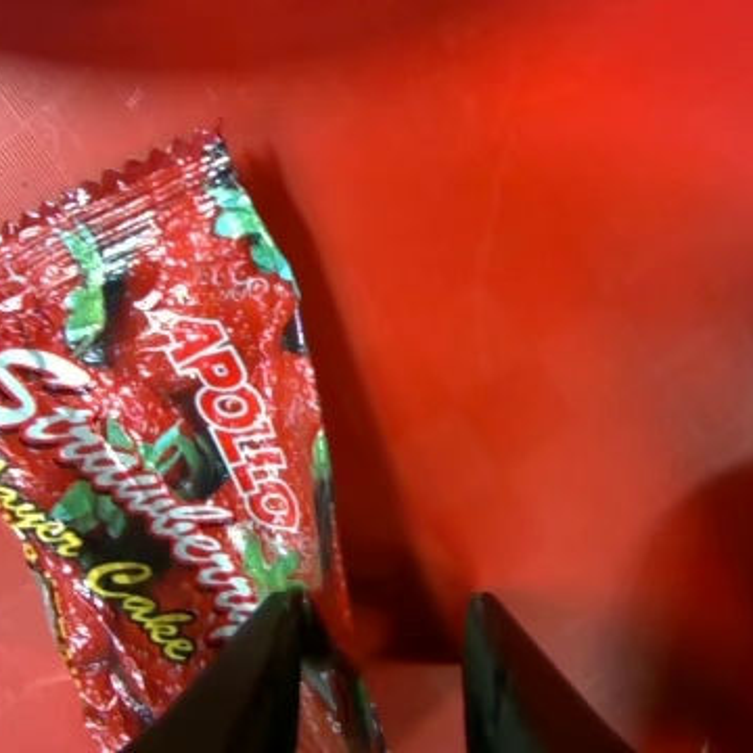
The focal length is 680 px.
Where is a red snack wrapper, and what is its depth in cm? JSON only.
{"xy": [97, 348], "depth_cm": 8.4}
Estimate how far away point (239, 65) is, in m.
0.088
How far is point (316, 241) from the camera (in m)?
0.091
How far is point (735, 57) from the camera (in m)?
0.089
